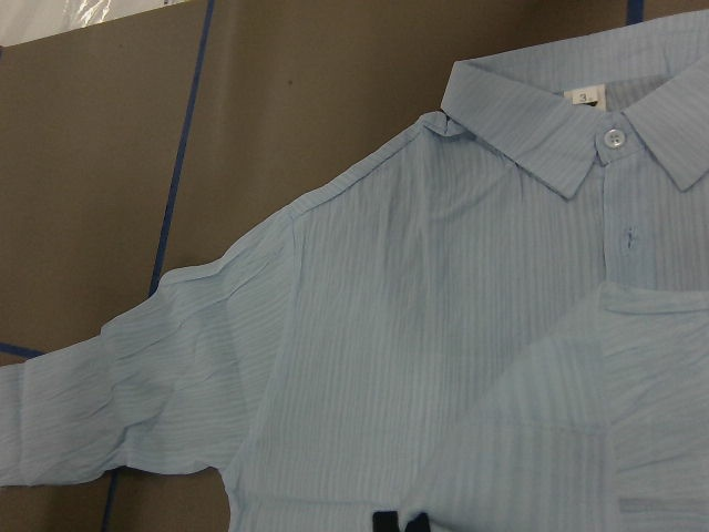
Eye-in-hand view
does the camera sit more than 30 inches from pixel (300,429)
Return JSON. -> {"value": false}
Find the real distance, not the image one, between pixel (222,447) and pixel (595,63). (in inches) Return JSON. -> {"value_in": 15.7}
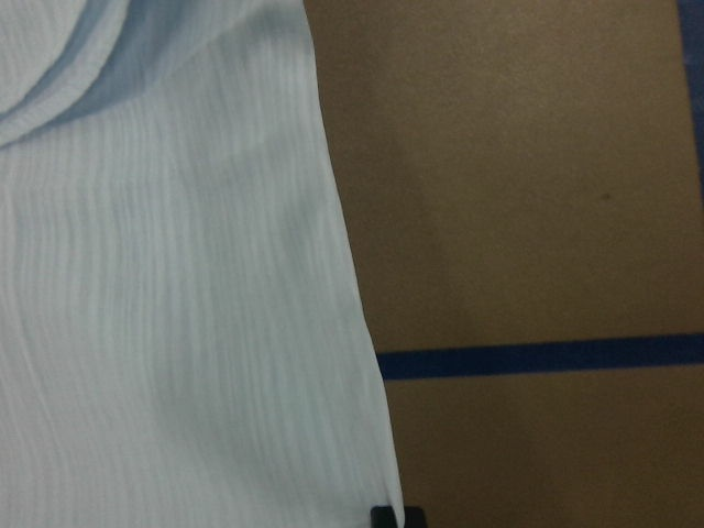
does the camera sit more than 3 inches from pixel (656,257)
Return JSON. -> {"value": true}
Find the real distance, not the image one, between pixel (542,57) and pixel (656,257). (in inches) Return JSON. -> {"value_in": 3.1}
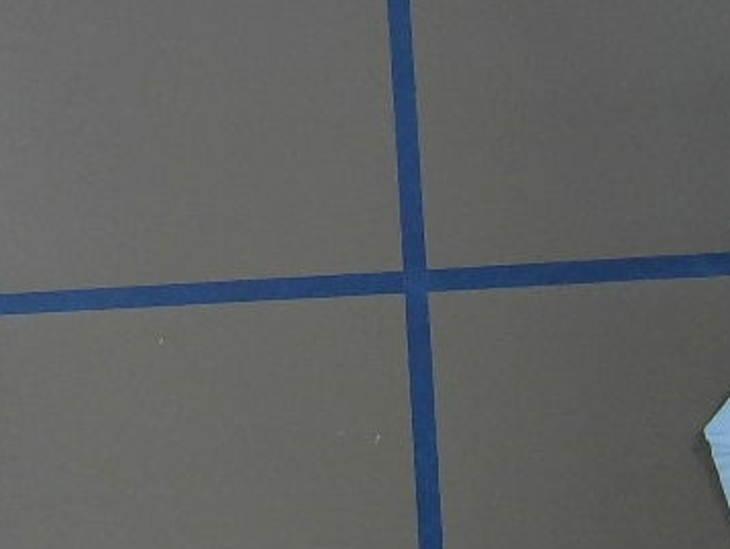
does the camera sit more than 27 inches from pixel (720,378)
Return JSON. -> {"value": false}
Find the real distance, not the image one, between pixel (190,372) and pixel (68,78). (in inches) Return JSON. -> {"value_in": 5.4}
